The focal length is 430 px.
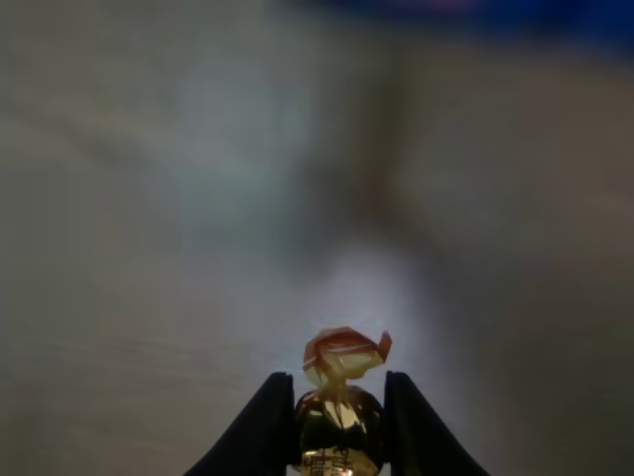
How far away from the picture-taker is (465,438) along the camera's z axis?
201 mm

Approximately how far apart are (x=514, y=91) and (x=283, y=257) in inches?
4.67

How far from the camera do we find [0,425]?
0.221m

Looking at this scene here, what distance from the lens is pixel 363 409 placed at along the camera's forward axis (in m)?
0.084

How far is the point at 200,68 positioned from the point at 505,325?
0.563 feet

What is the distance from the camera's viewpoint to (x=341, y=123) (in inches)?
7.08

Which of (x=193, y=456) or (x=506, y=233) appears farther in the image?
(x=193, y=456)

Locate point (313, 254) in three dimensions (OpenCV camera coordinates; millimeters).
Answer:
(-1, 7, 191)

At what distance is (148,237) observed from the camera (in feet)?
0.646

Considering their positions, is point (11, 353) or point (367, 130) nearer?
point (367, 130)

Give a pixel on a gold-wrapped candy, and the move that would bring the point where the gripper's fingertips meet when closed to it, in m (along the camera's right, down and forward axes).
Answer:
(337, 397), offset (-0.003, 0.000, -0.013)

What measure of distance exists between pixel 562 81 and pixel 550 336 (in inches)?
4.32

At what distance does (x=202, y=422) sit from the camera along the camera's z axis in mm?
211

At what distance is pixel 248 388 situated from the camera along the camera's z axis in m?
0.206

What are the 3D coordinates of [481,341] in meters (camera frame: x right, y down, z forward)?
(0.075, 0.047, 0.191)

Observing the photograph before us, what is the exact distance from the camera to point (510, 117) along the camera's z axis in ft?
0.565

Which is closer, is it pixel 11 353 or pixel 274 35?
pixel 274 35

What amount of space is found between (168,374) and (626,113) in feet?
0.759
